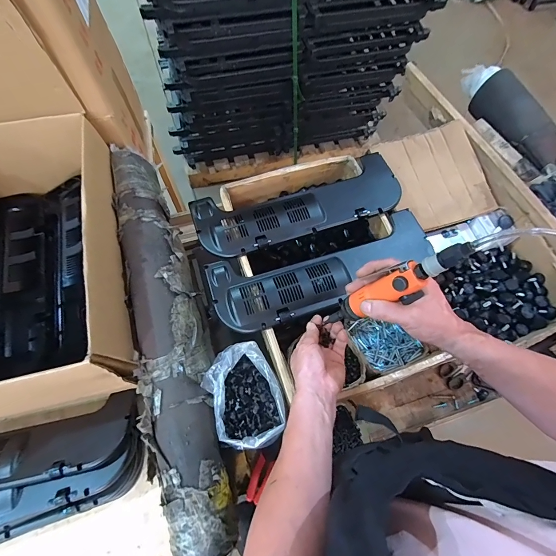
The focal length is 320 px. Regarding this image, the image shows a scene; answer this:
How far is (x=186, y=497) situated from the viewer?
1.664 ft

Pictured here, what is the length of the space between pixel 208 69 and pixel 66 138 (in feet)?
2.32

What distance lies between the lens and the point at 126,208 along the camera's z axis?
2.307ft

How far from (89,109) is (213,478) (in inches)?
30.33

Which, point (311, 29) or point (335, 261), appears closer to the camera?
point (335, 261)

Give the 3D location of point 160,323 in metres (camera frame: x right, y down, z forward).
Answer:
(-0.223, 0.086, 0.607)

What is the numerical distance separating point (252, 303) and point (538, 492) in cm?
46.5

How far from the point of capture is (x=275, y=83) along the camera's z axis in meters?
1.36

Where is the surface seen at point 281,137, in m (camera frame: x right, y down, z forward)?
(0.019, -0.703, 1.593)

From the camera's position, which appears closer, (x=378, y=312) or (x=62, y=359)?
(x=378, y=312)

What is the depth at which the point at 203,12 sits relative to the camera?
1.04 m

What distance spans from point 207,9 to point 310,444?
1284mm

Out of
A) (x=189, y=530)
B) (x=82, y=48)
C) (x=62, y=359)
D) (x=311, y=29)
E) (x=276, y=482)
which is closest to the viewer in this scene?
(x=276, y=482)

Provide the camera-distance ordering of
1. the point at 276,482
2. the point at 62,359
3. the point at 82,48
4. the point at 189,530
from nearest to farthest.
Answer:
the point at 276,482 → the point at 189,530 → the point at 82,48 → the point at 62,359

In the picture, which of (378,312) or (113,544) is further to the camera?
(113,544)

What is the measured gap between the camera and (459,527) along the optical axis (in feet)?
0.85

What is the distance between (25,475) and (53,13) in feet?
2.70

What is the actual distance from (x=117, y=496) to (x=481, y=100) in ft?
4.57

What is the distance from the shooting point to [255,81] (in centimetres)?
133.8

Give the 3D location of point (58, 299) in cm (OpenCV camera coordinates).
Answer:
(-48.6, 4.9, 70.6)

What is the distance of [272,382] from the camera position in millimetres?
587

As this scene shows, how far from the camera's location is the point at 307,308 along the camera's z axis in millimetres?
628

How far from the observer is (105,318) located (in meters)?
0.56
